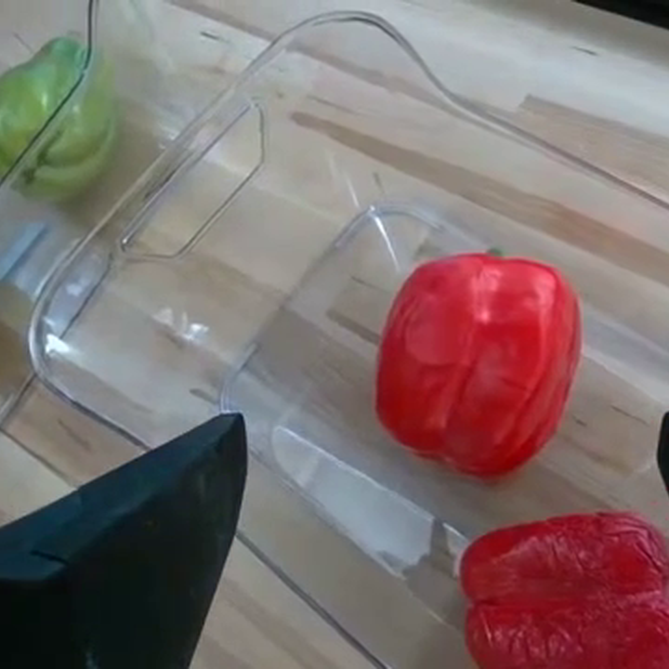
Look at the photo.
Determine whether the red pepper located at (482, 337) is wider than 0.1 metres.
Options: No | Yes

No

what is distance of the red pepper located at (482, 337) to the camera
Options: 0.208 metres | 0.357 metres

0.208 metres

